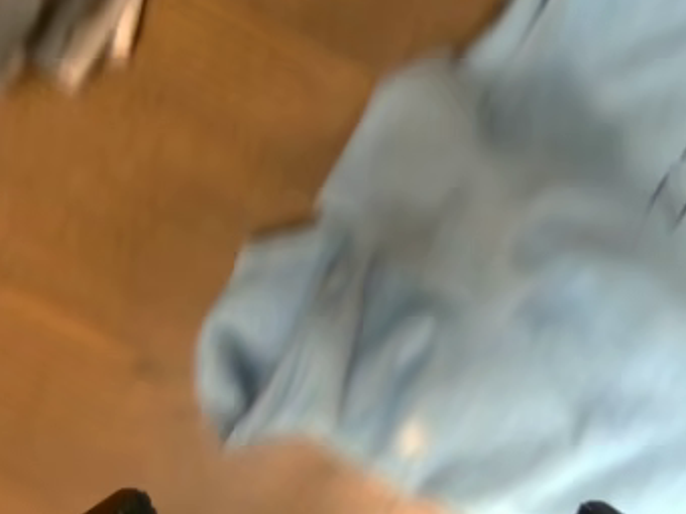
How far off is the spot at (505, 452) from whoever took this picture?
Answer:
10.5 inches, roughly.
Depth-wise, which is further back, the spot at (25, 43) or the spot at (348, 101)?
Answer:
That's the spot at (348, 101).
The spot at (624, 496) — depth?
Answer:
The camera is 10.0 inches from the spot at (624, 496).
